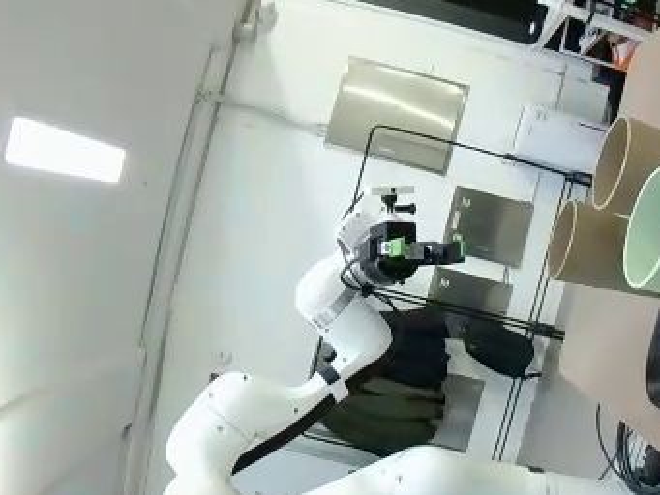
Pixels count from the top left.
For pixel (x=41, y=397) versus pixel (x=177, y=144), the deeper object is pixel (x=177, y=144).
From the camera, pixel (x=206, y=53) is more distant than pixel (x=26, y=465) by 4.3 feet.
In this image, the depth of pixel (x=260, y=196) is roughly 15.1 feet.
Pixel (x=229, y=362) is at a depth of 15.0 feet.
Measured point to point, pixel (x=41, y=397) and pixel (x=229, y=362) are 5.7 feet apart.
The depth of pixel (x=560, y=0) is 10.0 feet.
